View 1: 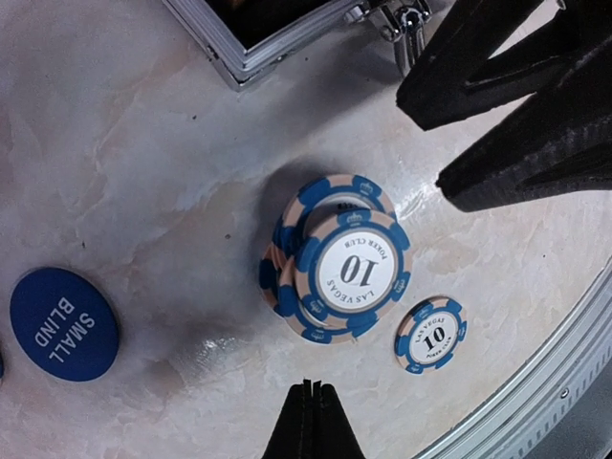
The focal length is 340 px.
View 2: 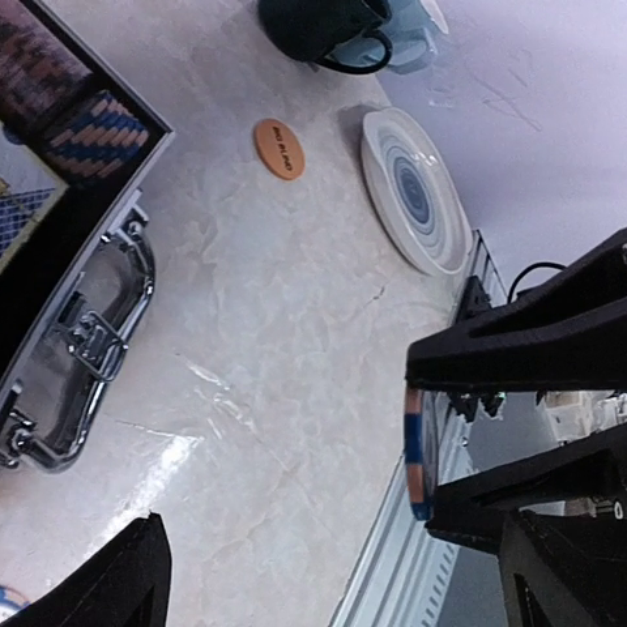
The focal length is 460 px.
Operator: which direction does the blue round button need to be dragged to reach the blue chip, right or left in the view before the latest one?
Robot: right
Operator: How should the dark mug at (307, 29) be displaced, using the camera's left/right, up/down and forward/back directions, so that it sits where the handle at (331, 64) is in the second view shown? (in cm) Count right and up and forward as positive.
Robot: [1.9, -0.6, 5.0]
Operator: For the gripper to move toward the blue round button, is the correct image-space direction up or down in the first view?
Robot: up
